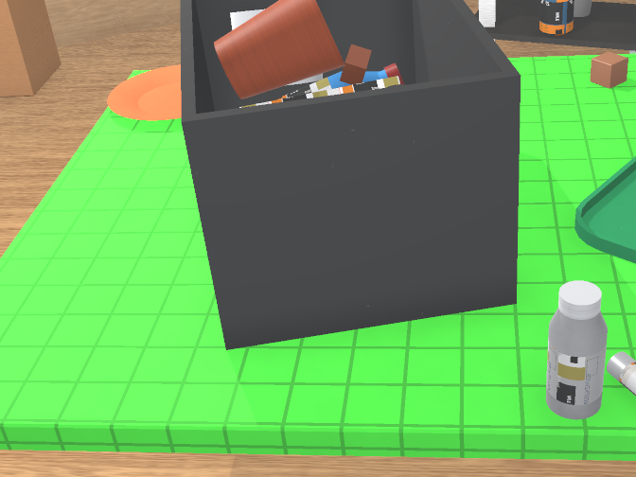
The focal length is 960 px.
Is it the case that point (318, 251) lies farther from the camera than the block at pixel (355, 65)? Answer yes or no. No
Is it the case that the cup at pixel (278, 48) lies farther from the camera than the bottle at pixel (576, 352)? Answer yes or no. Yes
Is it the case that point (67, 436) lies farther from the camera than point (618, 194)? Answer yes or no. No
